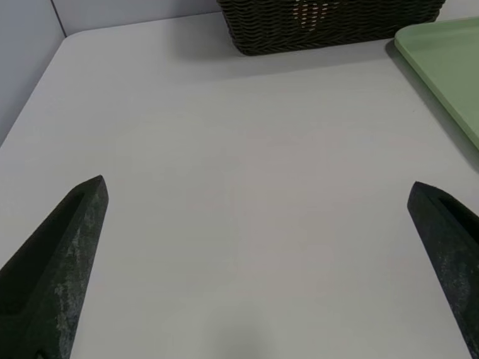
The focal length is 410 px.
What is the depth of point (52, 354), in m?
0.08
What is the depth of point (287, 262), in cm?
26.1
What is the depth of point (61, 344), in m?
0.09
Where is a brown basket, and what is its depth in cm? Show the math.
Location: (289, 11)
Endpoints: (224, 14), (437, 14)
Apparent span = 437 − 224 = 213 px
True span ≈ 24.3 cm
Distance = focal length × true span ÷ apparent span = 410 × 24.3 ÷ 213 = 46.8 cm
